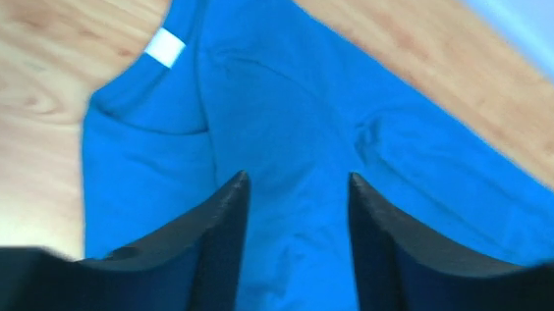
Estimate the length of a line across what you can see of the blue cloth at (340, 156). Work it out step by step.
Real size ≈ 27.7 cm
Opposite edges: (239, 293), (399, 78)
Apparent size = sqrt((399 - 239)^2 + (293 - 78)^2) = 268 px
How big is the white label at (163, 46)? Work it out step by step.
Real size ≈ 2.4 cm
Opposite edges: (152, 39), (177, 55)
Apparent size = sqrt((177 - 152)^2 + (55 - 39)^2) = 30 px
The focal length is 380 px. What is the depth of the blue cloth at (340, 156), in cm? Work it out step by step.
Distance from the camera = focal length * real size / apparent size = 380 * 27.7 / 268 = 39.3 cm
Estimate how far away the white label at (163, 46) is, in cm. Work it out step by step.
Distance from the camera = focal length * real size / apparent size = 380 * 2.4 / 30 = 30.4 cm
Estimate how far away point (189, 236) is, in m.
0.085
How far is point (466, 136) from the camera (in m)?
0.467
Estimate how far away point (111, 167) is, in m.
0.309
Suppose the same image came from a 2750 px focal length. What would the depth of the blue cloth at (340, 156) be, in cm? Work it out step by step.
Distance from the camera = focal length * real size / apparent size = 2750 * 27.7 / 268 = 284.2 cm
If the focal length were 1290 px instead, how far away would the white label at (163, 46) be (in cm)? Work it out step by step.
Distance from the camera = focal length * real size / apparent size = 1290 * 2.4 / 30 = 103.2 cm
